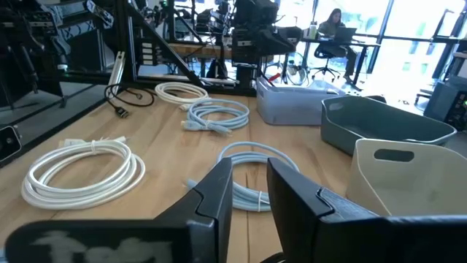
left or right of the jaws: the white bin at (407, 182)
Right, judging by the image.
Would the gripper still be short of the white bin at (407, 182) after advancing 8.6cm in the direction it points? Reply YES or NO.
YES
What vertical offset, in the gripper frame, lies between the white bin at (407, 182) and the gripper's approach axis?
Nudge it 14.0cm down.
